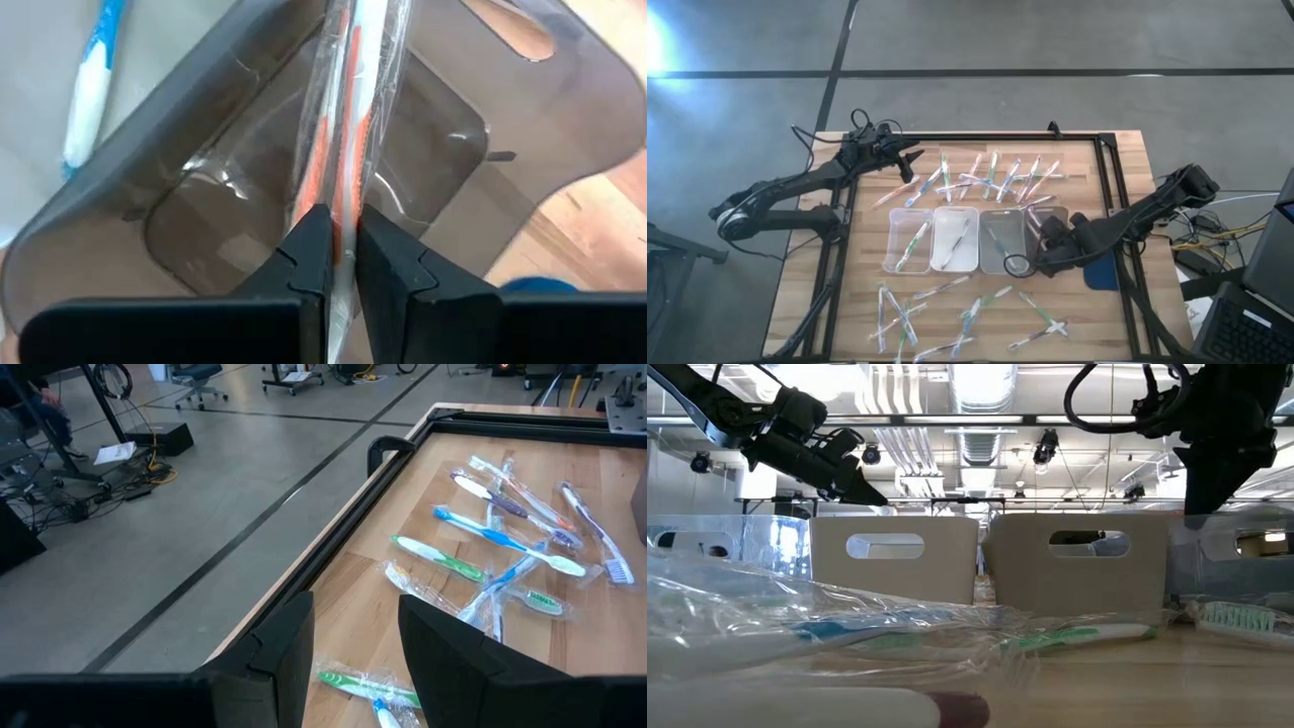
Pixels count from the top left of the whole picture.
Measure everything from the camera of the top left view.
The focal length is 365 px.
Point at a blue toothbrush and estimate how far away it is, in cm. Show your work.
Location: (95, 64)
Opposite edges: (79, 67), (111, 73)
Size in the image = √((111 − 79)² + (73 − 67)²) = 33 px
Actual size ≈ 1.5 cm
Distance = focal length × actual size / size in the image = 365 × 1.5 / 33 = 16.6 cm
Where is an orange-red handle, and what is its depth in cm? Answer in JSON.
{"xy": [347, 130], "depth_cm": 10.2}
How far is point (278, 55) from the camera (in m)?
0.196
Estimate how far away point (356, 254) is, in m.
0.096
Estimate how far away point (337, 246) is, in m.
0.097
